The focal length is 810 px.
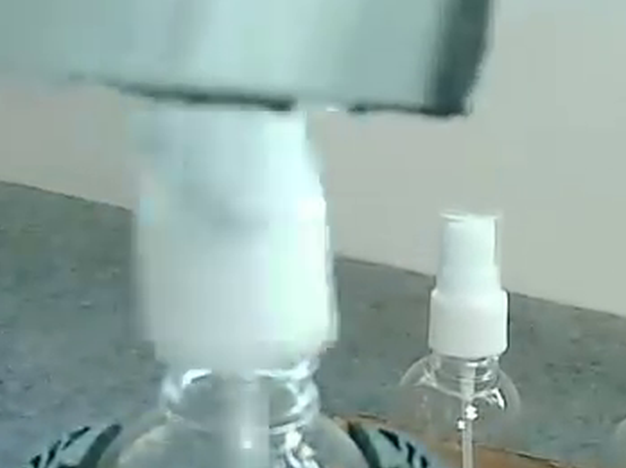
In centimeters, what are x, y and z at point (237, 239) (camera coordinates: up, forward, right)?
(-0.1, 8.5, -0.8)

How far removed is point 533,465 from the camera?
29.5 centimetres

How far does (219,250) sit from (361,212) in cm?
41.9

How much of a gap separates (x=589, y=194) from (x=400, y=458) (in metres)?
0.375

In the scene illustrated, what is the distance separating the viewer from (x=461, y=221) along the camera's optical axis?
9.20 inches

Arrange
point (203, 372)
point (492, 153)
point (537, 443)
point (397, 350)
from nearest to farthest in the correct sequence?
point (203, 372), point (537, 443), point (397, 350), point (492, 153)

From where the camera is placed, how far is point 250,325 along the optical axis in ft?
0.284

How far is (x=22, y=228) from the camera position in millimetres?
532

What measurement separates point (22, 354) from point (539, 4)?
1.040ft

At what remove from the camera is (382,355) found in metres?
0.419

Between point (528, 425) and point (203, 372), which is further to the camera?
point (528, 425)

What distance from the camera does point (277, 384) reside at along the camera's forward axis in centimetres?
9.0

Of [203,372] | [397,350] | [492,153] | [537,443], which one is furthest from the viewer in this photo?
[492,153]

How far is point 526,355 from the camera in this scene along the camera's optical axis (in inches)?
16.72

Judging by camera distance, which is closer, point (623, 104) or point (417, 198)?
point (623, 104)

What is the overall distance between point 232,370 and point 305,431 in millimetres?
13

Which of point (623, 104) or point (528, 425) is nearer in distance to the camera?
point (528, 425)

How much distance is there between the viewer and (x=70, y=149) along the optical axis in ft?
1.865

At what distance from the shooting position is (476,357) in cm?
23.2

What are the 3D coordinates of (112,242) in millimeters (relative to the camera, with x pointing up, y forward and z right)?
(-6, 518, -130)

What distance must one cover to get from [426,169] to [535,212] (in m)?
0.066

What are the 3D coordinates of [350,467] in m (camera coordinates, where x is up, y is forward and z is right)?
(-0.029, 0.099, 0.005)
